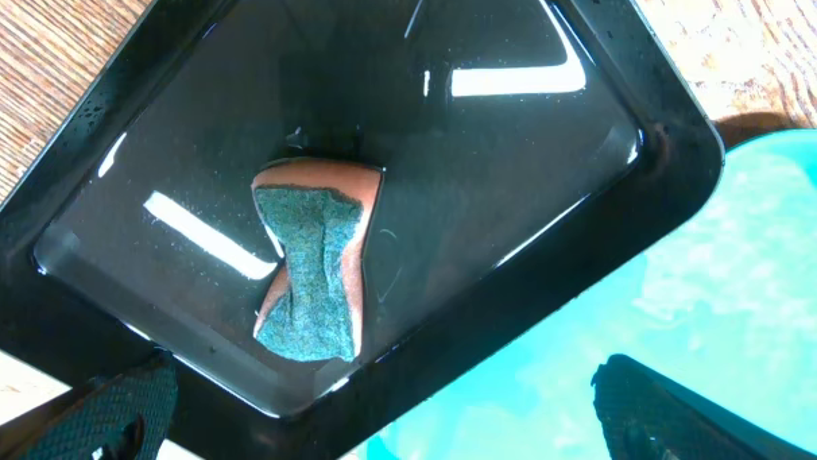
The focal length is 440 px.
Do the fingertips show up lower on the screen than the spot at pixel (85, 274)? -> yes
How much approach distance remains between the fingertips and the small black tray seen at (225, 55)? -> 11.7 cm
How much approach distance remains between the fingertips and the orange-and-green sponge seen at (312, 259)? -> 8.7 cm
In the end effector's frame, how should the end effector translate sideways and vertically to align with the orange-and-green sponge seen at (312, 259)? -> 3.1 cm to the left, 2.4 cm down
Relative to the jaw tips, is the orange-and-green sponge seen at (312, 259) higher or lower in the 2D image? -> higher
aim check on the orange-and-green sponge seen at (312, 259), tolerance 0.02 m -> no
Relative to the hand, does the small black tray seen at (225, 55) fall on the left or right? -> left
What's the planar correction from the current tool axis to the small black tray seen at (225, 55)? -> 6.5 cm to the left, 5.4 cm up
